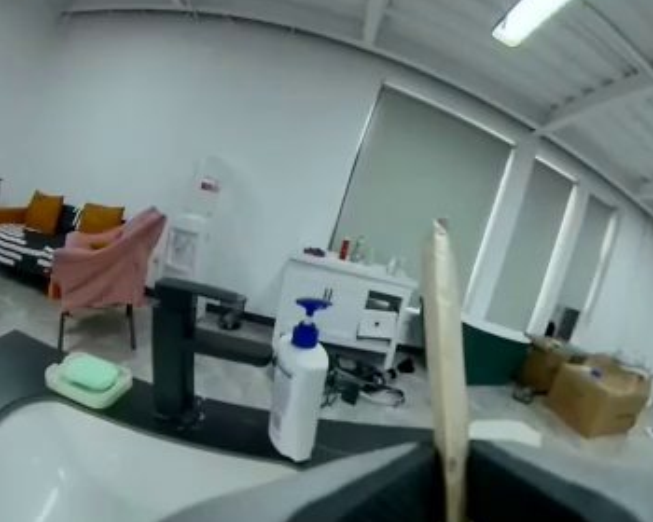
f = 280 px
Between point x=596, y=282 and point x=402, y=384, the object deeper in the scene is point x=596, y=282.
Measured in 3D, the distance from point x=402, y=75 to point x=482, y=351 is 2.83m.
Along the camera's viewing axis, point x=633, y=233 is 2.42m out.
